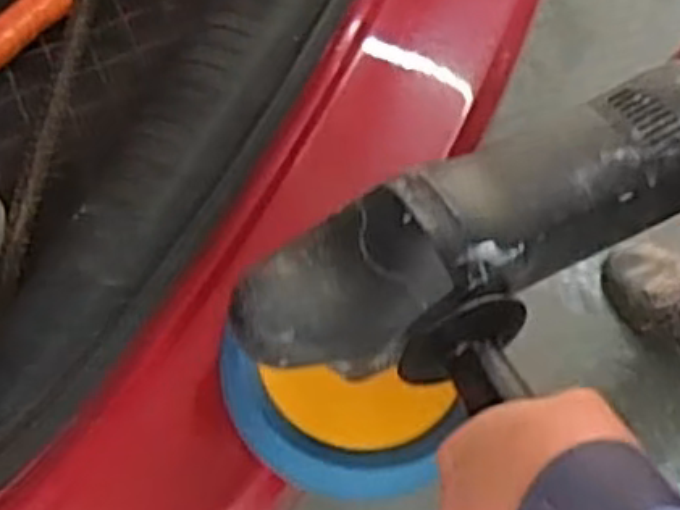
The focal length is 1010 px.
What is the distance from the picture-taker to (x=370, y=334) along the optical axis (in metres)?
0.489

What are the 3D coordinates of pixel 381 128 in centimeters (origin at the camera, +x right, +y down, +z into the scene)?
(3.2, -9.7, 76.6)

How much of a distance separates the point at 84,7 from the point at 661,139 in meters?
0.508

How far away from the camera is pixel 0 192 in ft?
2.528

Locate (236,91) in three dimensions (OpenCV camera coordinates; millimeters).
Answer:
(-63, -100, 606)

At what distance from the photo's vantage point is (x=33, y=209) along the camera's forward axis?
75.6 cm

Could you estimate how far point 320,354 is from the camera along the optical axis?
48.7 centimetres

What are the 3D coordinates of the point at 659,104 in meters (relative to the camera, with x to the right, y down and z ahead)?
(0.167, -0.079, 0.528)

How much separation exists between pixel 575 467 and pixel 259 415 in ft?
0.609

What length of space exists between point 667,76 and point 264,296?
0.800 feet

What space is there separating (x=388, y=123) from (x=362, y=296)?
12.02 inches

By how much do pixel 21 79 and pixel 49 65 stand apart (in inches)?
1.02

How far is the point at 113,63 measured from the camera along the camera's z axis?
0.820 m

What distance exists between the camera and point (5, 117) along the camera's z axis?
2.685ft

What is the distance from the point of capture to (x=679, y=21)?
4.630 ft

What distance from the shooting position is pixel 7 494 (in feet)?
1.722

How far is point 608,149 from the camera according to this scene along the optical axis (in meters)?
0.518
